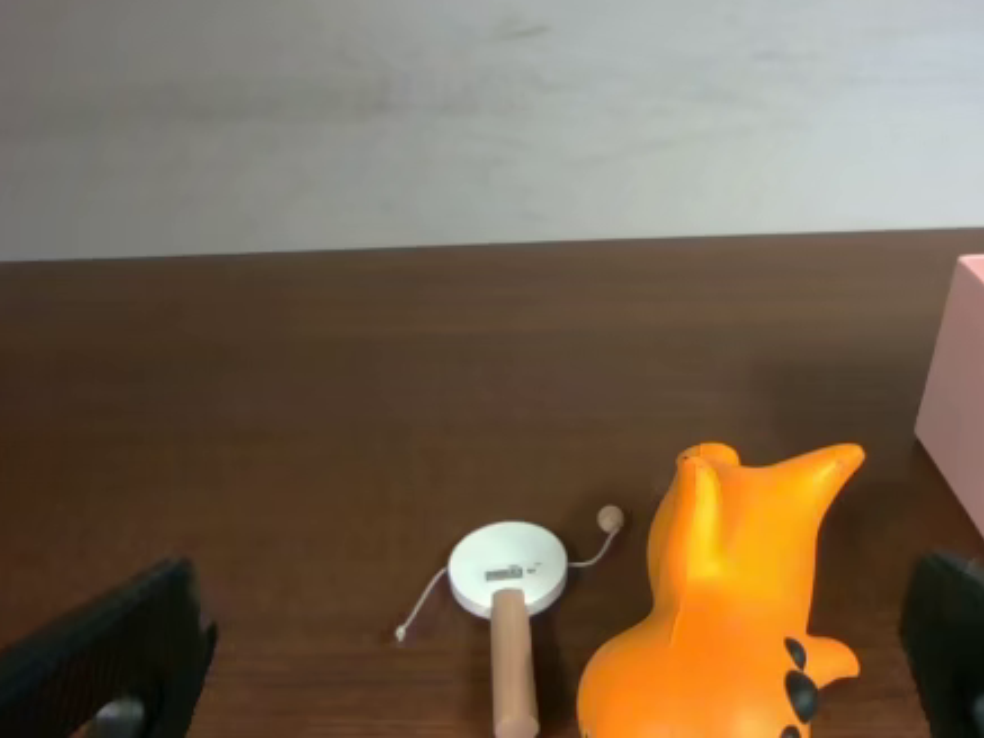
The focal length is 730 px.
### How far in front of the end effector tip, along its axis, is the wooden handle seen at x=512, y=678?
10.5 centimeters

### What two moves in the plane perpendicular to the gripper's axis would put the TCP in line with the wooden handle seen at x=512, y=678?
left by 1.7 centimeters, down by 14.8 centimeters

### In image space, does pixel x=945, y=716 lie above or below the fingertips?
below

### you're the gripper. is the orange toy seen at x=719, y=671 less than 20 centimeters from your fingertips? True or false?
true

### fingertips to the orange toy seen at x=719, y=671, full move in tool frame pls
right by 4.5 centimeters, down by 10.4 centimeters, forward by 7.3 centimeters

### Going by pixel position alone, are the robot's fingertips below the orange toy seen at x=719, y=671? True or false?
false

